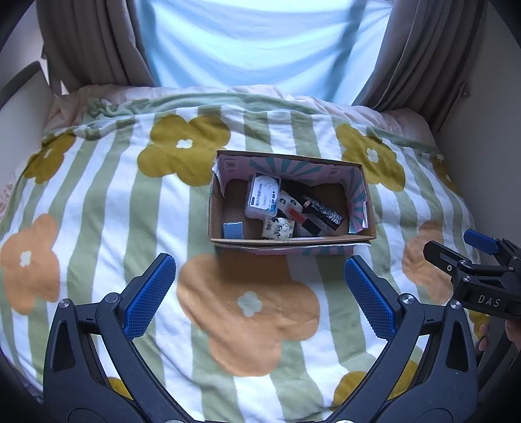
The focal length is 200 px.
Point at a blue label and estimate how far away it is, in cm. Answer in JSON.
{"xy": [262, 200], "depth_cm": 38.5}
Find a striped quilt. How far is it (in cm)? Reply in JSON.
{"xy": [97, 211], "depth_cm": 35.8}
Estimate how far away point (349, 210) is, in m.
0.451
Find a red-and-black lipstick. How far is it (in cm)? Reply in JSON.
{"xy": [301, 218], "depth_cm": 40.4}
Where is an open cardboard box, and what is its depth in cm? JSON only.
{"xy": [228, 242], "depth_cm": 32.2}
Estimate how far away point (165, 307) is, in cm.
30.5
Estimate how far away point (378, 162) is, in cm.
55.4
